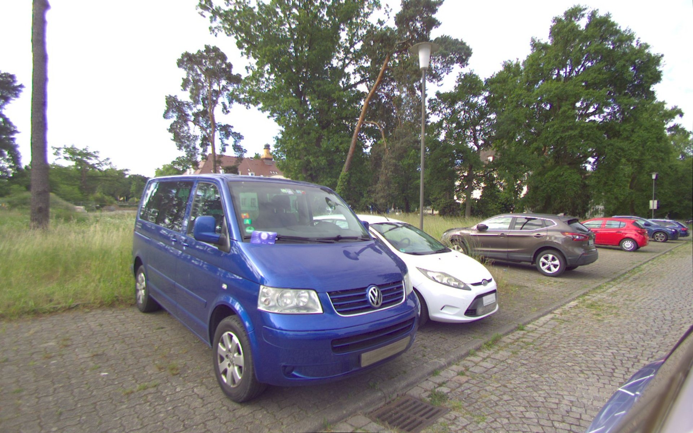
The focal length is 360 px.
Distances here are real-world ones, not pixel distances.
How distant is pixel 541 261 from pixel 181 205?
29.4ft

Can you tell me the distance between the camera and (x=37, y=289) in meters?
5.52

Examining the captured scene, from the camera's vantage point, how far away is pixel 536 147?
46.1 meters

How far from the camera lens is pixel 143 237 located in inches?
205

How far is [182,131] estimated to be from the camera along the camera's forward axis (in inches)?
1818

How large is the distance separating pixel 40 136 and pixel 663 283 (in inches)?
720

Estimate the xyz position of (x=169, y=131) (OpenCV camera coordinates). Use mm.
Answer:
(-21331, -9552, 44217)

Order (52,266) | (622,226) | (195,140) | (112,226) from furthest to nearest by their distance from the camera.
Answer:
1. (195,140)
2. (622,226)
3. (112,226)
4. (52,266)

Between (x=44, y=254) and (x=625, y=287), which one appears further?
(x=625, y=287)

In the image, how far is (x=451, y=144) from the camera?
3701 centimetres

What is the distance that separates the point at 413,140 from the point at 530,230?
77.1 ft

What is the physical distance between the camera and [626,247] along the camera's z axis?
53.8 ft

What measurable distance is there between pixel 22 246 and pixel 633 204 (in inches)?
3453

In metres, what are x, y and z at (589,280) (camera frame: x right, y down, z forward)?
(6.02, 1.60, 8.72)

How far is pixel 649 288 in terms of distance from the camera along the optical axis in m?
7.68

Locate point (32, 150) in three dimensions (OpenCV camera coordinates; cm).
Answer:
(-1020, -196, 1181)

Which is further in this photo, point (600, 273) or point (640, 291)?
point (600, 273)

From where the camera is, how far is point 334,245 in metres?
3.31

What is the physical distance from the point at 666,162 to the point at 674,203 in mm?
16319

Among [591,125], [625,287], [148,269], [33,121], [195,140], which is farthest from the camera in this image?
[195,140]

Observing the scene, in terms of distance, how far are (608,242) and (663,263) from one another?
5.10 m

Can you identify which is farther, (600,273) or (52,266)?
(600,273)

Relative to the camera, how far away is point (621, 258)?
1309 centimetres
